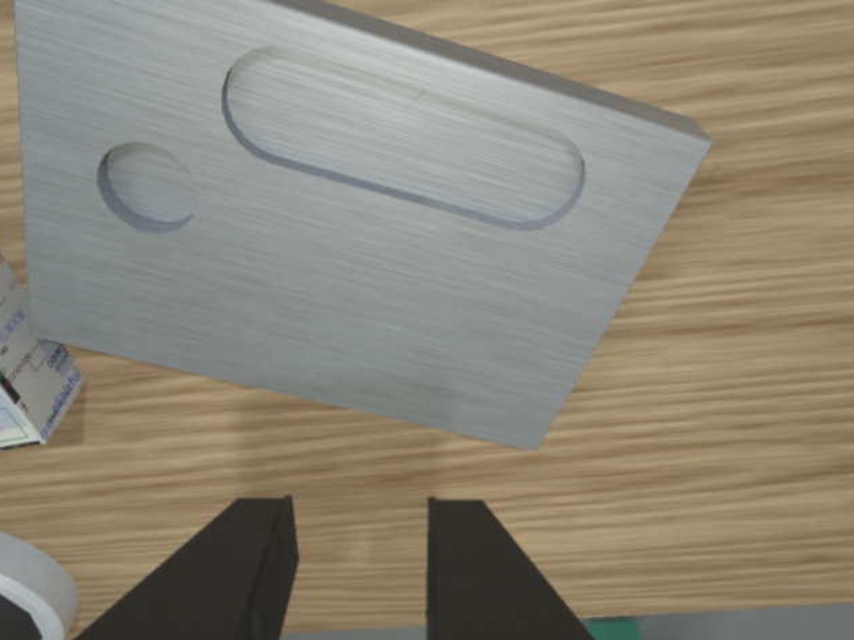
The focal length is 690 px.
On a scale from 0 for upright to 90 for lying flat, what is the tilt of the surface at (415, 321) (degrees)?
90
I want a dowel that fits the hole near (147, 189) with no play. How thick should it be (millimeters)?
26
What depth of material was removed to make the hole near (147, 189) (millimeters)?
7
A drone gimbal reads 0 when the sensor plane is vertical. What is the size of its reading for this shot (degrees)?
55
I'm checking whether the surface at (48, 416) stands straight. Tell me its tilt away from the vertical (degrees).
0
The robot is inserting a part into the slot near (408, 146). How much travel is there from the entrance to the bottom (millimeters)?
5
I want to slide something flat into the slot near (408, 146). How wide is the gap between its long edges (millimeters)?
30
